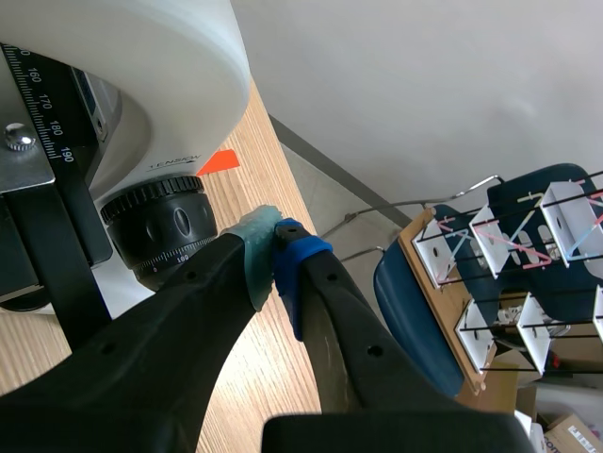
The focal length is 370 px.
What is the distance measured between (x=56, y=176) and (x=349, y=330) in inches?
4.56

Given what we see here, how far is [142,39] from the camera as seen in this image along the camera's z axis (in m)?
0.082

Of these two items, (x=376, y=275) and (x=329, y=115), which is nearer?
(x=376, y=275)

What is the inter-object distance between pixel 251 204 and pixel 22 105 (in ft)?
0.899

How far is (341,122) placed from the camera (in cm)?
125.0

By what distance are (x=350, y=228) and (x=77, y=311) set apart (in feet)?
4.712

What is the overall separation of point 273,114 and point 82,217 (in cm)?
122.7

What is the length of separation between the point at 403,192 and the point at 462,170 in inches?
10.18

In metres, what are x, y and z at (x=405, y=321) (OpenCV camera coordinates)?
(0.253, 0.249, 0.950)

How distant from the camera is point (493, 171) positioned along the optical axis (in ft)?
4.054

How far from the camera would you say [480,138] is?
3.717 ft

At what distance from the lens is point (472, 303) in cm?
110.7

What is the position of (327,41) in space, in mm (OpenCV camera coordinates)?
(54, -497, 993)

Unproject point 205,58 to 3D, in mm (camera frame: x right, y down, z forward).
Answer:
(-28, -45, 100)

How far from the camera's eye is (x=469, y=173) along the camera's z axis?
1276 millimetres

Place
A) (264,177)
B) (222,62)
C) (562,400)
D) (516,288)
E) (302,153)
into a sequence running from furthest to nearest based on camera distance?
(562,400) → (302,153) → (516,288) → (264,177) → (222,62)

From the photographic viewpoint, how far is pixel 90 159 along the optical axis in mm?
162

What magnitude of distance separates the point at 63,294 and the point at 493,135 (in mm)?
1218

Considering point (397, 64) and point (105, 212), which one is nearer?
point (105, 212)

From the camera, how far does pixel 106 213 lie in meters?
0.189

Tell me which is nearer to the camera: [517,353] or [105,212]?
[105,212]

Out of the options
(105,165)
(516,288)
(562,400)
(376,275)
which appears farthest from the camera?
(562,400)

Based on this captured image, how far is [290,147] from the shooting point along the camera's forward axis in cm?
142.3
